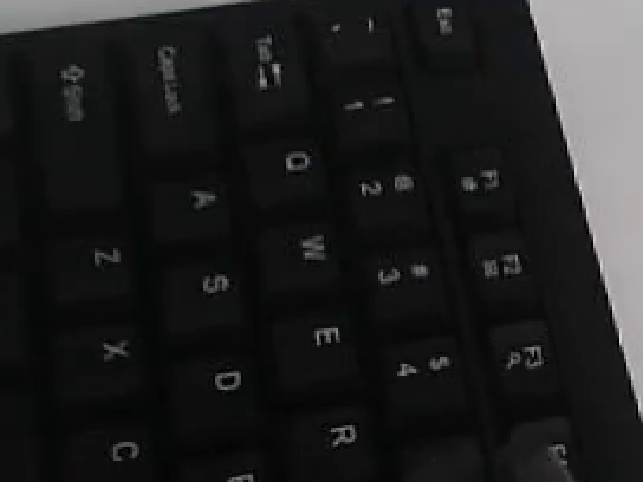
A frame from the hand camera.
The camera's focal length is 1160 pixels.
- How far back from the lens is the spot at pixel column 72, row 272, in centimeters? Leave out the unit.
= 22.6
- Please estimate how far the spot at pixel column 173, row 48 lies from the spot at pixel column 436, row 178. [centimeters] Leave out the unit.
= 6.1
- What's the z-distance of the spot at pixel column 327, row 12 from the camera, in centimeters? Leave out the unit.
= 24.8
- what is distance of the spot at pixel column 228, row 8 to the camera
[centimeters] Leave out the unit.
= 25.4
- Depth reading at the spot at pixel column 436, row 178, in centimeters? Leave out the unit.
= 23.4
- The spot at pixel column 327, row 12 is how far from the spot at pixel column 601, row 249, in centimeters? Leave out the unit.
= 7.7
- Can you tell how far the spot at pixel column 601, row 249 is from the camera, in centimeters? Leave out the unit.
= 24.8
- Find the distance between the spot at pixel column 469, row 242 and the camera. [centimeters] Leave out the unit.
= 22.6
